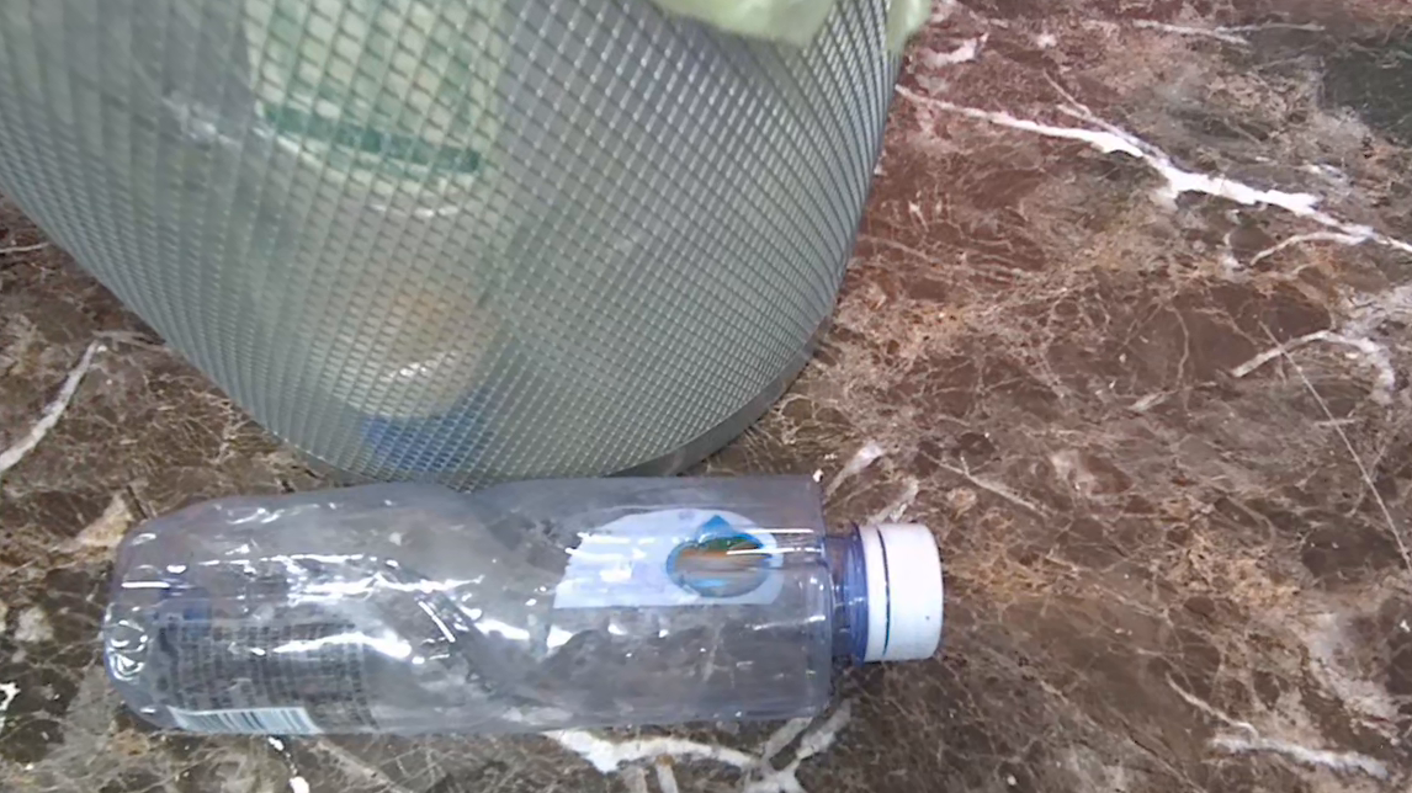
If I want to set a napkin beside the bottle @ (594,602) on the side facing the white cap @ (898,546), which side of the bottle @ (594,602) is that in the image, right or left? -> right
If the camera image were flipped horizontally, on which side of the white cap @ (898,546) would the bottle @ (594,602) appear, right or left? -> right
